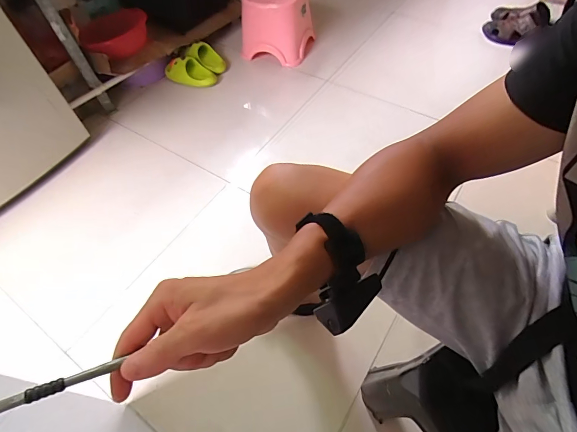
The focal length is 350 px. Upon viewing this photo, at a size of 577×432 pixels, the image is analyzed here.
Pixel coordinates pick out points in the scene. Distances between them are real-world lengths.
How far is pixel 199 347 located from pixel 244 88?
1.366 meters

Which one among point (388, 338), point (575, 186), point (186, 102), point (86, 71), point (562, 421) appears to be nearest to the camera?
point (575, 186)

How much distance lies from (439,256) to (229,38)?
1.378 metres

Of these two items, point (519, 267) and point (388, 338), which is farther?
point (388, 338)

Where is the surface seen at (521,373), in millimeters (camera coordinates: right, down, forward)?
(247, 166, 384)

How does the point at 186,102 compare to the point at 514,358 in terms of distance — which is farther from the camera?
the point at 186,102

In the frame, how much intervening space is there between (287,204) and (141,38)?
1058 millimetres

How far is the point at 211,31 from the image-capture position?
140.8 cm

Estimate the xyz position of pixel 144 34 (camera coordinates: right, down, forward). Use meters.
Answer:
(-0.494, -0.625, 1.166)

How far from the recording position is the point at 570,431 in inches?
12.96

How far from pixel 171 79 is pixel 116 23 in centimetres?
27.2

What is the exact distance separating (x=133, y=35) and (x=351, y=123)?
801 mm

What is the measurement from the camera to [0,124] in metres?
0.917

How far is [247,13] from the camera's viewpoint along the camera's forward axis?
1.285 m

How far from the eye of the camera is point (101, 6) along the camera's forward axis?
1.200 meters

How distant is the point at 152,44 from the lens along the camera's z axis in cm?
124.4

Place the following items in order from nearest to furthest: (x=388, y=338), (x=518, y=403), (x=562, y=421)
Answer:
(x=562, y=421) < (x=518, y=403) < (x=388, y=338)

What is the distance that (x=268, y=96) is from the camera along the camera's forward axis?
1473 mm

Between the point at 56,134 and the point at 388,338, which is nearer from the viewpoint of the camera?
the point at 388,338

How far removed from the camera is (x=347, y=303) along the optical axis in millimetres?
329

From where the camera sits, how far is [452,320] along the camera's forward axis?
42.6 centimetres

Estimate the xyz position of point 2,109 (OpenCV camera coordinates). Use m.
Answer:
(-0.744, -0.280, 0.893)

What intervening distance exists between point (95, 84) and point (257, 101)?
0.619 metres
